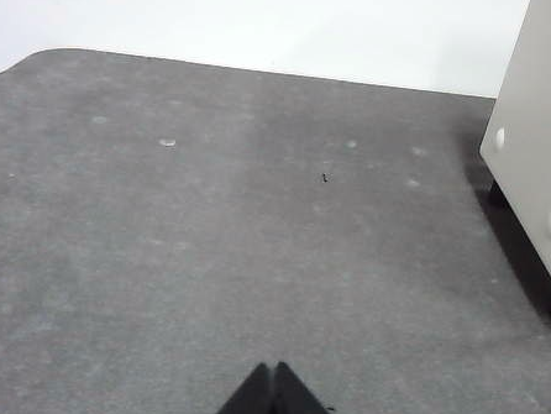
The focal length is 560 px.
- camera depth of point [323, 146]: 54.1 centimeters
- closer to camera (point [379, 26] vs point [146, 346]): Point [146, 346]
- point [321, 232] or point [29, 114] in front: Point [321, 232]
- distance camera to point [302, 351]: 29.7 centimeters
